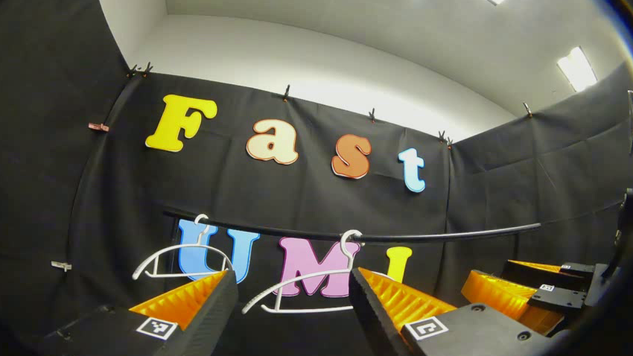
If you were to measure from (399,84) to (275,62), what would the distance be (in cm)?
102.9

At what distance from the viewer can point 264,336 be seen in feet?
2.416

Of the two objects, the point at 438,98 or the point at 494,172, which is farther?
the point at 438,98

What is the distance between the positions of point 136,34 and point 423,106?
248.9 cm

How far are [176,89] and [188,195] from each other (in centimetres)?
64.1

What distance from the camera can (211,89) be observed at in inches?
40.73

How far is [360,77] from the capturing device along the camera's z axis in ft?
5.621

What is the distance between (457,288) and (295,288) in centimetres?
73.1

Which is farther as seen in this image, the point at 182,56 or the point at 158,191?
the point at 182,56

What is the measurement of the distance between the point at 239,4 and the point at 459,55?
2191 millimetres

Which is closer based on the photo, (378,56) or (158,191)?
(158,191)

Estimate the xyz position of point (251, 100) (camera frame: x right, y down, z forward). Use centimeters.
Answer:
(-31.6, -42.8, 107.8)

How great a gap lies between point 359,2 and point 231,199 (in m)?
2.003

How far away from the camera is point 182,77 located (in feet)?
3.321

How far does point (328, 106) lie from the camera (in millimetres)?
1202

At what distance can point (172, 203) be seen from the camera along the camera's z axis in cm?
82.0

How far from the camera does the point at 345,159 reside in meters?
1.106

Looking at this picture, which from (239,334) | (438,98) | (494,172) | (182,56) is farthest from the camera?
(438,98)

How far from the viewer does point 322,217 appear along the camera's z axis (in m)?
0.981

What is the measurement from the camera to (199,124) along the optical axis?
947 millimetres

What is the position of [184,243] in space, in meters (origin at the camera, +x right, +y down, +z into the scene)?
(-0.499, 0.296, 0.784)

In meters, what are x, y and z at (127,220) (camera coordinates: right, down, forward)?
(-0.765, 0.217, 0.741)

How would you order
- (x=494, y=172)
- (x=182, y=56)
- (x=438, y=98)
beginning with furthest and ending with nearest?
(x=438, y=98), (x=182, y=56), (x=494, y=172)
